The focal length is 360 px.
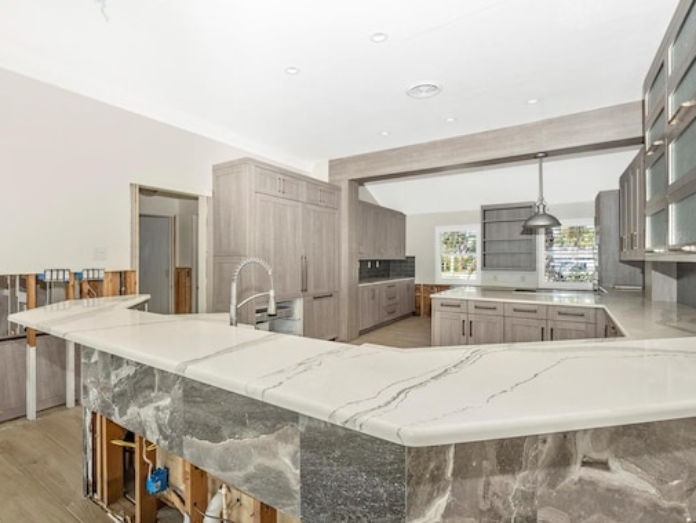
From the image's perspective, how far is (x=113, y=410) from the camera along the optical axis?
1.52 m

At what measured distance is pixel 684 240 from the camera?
183 centimetres

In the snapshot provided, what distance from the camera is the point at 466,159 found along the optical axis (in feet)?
14.5

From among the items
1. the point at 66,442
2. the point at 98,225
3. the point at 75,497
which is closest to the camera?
the point at 75,497

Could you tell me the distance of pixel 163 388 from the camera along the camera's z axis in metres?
1.27

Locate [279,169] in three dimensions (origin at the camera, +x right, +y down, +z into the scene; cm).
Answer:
(-83, -108, 423)

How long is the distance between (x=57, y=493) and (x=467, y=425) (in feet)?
8.05

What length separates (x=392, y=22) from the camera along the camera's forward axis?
2.32 meters

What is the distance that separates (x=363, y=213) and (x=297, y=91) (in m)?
3.31

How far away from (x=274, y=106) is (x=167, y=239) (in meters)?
2.58

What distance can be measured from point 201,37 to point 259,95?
0.93m

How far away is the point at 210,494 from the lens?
138cm

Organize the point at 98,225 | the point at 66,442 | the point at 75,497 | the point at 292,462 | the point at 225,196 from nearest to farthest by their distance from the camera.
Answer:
the point at 292,462
the point at 75,497
the point at 66,442
the point at 98,225
the point at 225,196

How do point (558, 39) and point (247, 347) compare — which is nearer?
point (247, 347)

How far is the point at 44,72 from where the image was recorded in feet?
9.25

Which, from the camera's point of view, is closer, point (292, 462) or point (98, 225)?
point (292, 462)

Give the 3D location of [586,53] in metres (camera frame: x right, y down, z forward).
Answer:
(1.70, -1.50, 2.73)

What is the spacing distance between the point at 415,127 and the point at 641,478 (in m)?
3.83

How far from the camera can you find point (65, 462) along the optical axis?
2.23 meters

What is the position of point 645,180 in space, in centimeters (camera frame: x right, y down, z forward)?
(208, -57, 270)

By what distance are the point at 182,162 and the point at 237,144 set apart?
851 mm

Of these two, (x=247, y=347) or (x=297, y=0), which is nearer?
(x=247, y=347)

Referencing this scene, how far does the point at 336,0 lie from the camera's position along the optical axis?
2101mm
